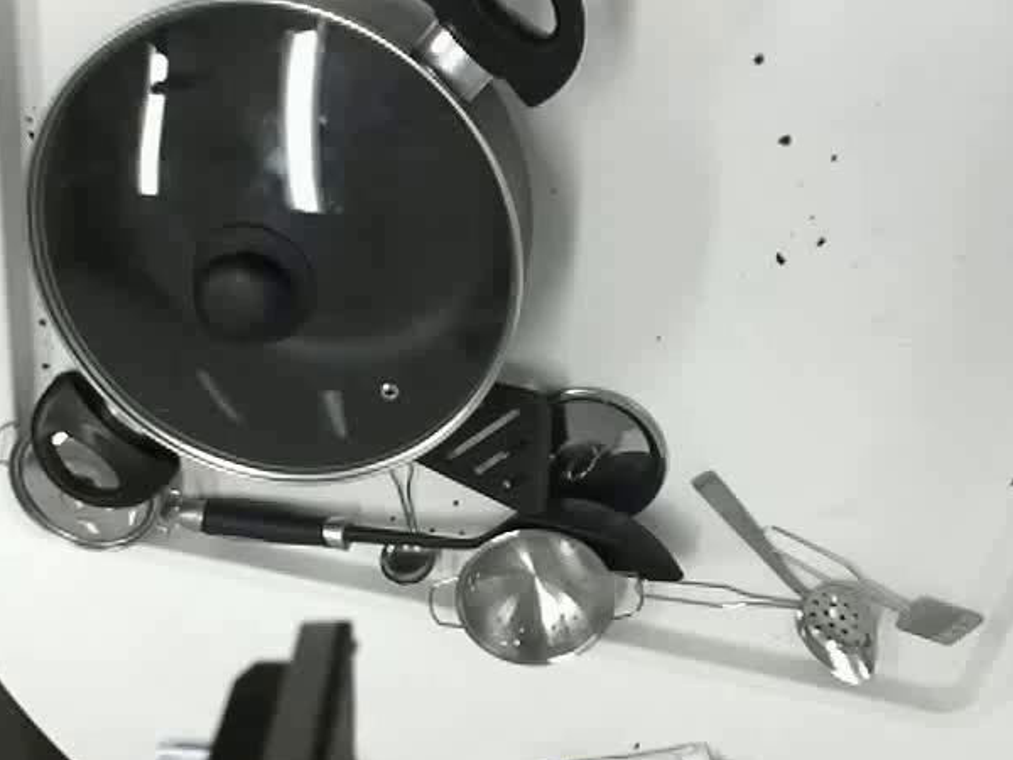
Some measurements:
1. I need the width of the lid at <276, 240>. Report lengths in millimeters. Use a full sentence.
The span of the lid at <276, 240> from edge to edge is 252 millimetres.
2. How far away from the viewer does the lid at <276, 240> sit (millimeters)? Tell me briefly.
The scene depth at the lid at <276, 240> is 561 millimetres.
